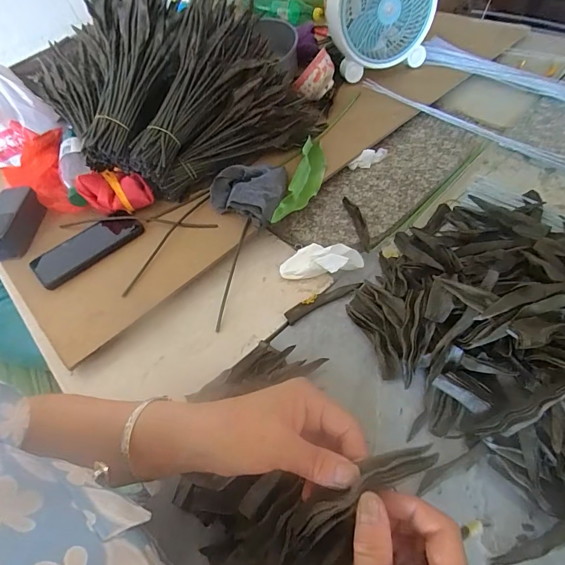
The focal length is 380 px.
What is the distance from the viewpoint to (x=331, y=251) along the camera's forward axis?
522 millimetres

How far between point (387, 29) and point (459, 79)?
191 mm

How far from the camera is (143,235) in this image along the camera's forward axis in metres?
0.619

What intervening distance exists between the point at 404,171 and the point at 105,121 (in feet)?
1.604

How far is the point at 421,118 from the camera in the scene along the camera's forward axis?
2.408 ft

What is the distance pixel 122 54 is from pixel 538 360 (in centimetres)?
72.1

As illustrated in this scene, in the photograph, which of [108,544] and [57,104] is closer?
[108,544]

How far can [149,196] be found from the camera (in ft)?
2.086

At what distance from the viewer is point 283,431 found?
24.9 cm

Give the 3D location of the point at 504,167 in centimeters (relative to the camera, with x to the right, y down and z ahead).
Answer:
(40.1, -20.7, 66.7)

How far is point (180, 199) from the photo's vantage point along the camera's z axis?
654 millimetres

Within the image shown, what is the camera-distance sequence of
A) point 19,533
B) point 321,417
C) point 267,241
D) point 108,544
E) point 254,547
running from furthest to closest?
point 267,241
point 254,547
point 321,417
point 108,544
point 19,533

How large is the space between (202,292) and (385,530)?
0.395 metres

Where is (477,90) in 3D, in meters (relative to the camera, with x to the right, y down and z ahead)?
(0.420, -0.410, 0.798)

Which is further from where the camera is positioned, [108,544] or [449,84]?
[449,84]

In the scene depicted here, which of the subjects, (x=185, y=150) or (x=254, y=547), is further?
(x=185, y=150)

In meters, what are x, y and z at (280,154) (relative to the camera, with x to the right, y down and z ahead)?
(-0.001, -0.233, 0.693)

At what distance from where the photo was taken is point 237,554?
1.079 feet

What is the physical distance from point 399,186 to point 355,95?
30.4 cm

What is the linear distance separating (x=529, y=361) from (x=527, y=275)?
11.7 cm

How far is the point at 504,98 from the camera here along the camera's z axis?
2.543ft

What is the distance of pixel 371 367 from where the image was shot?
44.6 centimetres

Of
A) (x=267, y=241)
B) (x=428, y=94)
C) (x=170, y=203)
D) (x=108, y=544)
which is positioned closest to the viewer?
(x=108, y=544)
